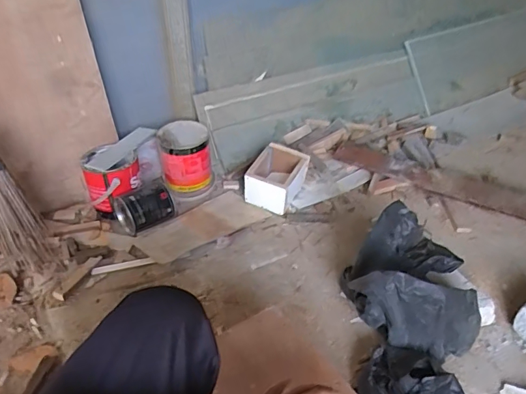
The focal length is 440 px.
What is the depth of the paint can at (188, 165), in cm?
131.3
